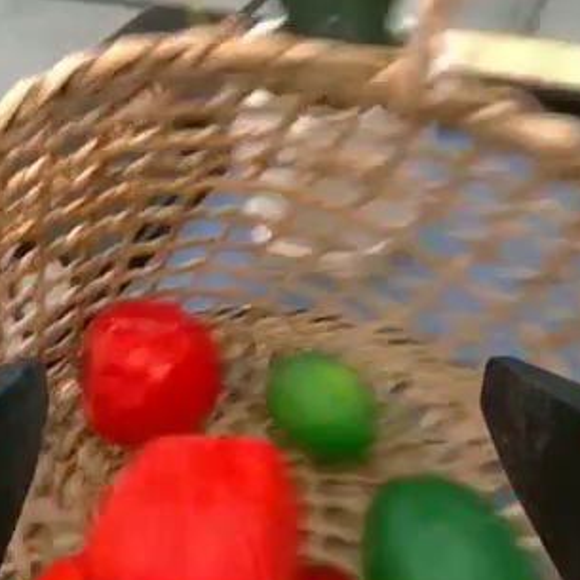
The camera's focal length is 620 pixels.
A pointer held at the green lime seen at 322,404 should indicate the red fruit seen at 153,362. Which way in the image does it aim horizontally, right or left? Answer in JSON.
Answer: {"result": "left"}
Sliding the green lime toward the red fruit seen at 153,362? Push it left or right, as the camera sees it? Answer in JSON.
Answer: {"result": "left"}
